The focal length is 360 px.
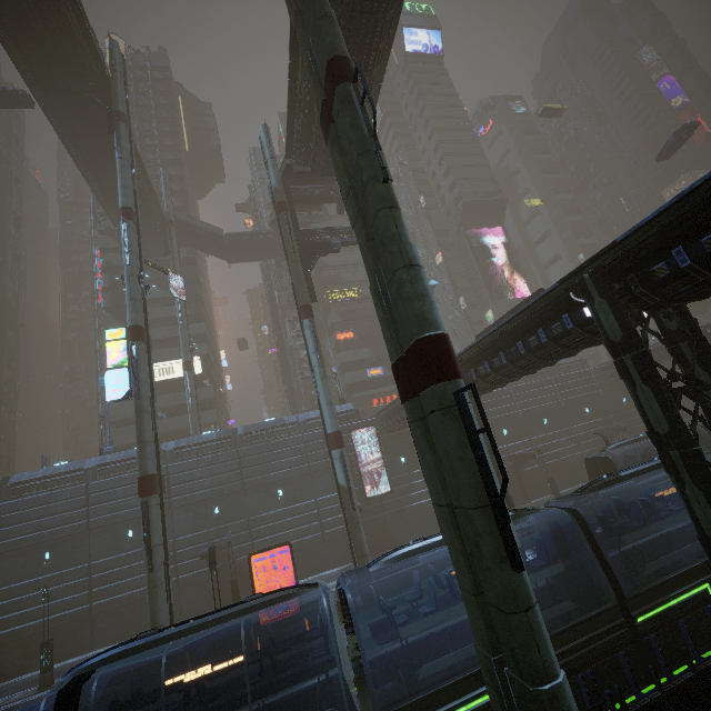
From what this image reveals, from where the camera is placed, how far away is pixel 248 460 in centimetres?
3241

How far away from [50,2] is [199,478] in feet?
117

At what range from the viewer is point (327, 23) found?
10.9m

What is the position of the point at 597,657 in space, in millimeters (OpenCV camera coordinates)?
(6972, 8703, 10258)

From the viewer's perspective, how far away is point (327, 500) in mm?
32656

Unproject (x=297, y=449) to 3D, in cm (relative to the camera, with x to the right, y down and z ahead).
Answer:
(-552, 888, 3362)

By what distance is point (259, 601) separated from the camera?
992 cm

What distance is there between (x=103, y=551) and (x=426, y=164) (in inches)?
2967

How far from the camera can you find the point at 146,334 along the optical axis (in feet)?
74.3

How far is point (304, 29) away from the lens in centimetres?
1265

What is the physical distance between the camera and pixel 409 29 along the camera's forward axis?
2776 inches

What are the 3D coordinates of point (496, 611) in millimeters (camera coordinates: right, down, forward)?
(2695, 4910, 6816)

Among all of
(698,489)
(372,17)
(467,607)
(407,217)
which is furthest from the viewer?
(407,217)

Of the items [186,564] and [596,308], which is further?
[186,564]

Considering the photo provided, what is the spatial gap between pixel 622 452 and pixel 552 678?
2235 cm

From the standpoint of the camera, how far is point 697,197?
8984 mm

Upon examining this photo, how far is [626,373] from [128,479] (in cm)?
3487

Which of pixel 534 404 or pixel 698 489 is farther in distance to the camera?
pixel 534 404

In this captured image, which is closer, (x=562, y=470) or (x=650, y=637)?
(x=650, y=637)

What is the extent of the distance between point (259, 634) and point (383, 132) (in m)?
85.3

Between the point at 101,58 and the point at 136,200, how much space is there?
14.5 metres

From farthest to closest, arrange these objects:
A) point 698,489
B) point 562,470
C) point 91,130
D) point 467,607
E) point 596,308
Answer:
point 562,470 → point 91,130 → point 596,308 → point 698,489 → point 467,607

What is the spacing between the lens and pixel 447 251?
210 ft
